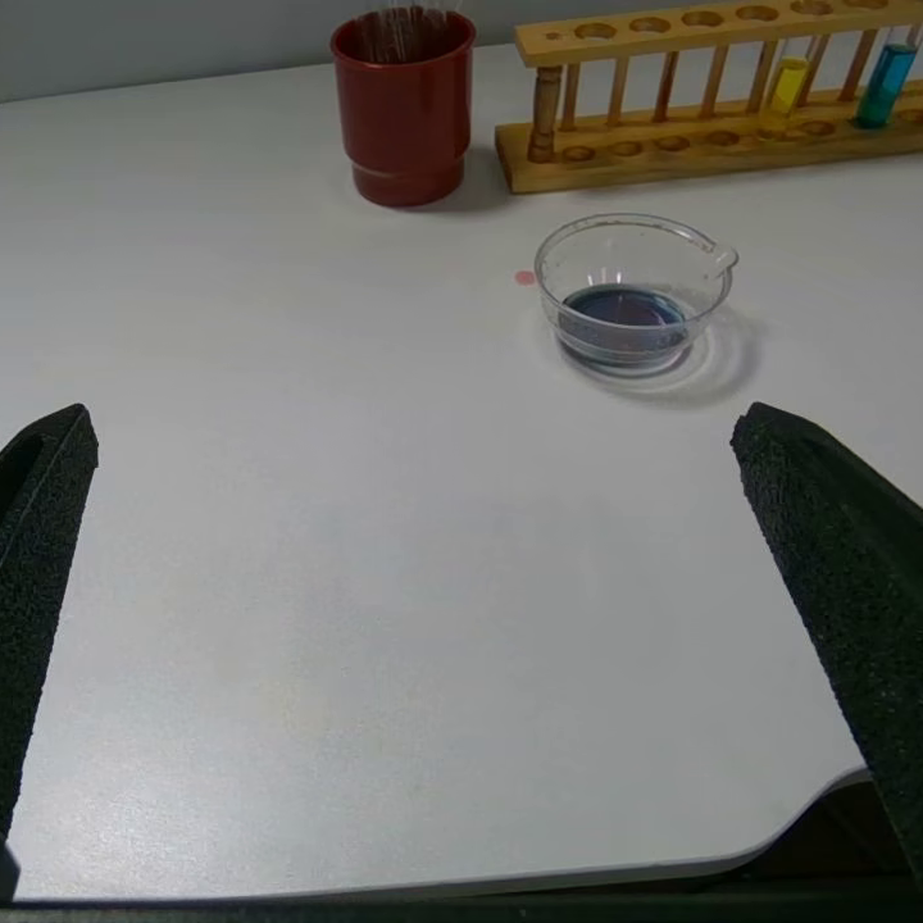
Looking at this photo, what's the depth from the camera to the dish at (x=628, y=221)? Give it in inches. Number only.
16.2
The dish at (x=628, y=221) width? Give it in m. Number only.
0.090
